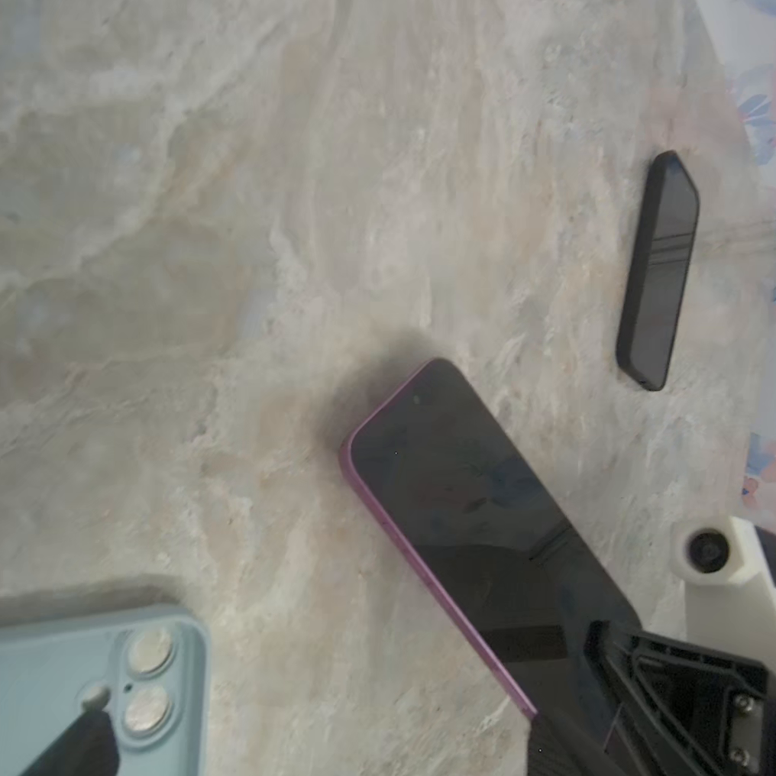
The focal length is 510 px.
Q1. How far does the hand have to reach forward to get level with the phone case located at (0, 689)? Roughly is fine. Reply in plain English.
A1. The forward offset of the phone case located at (0, 689) from the gripper's fingertips along the approach axis is 0.03 m.

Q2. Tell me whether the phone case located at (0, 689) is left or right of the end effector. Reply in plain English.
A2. In this image, the phone case located at (0, 689) sits on the gripper's left.

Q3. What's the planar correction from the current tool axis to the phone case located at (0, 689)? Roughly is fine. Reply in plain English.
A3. Aligning the claw with the phone case located at (0, 689) in the end effector's frame takes 0.08 m to the left and 0.03 m down.

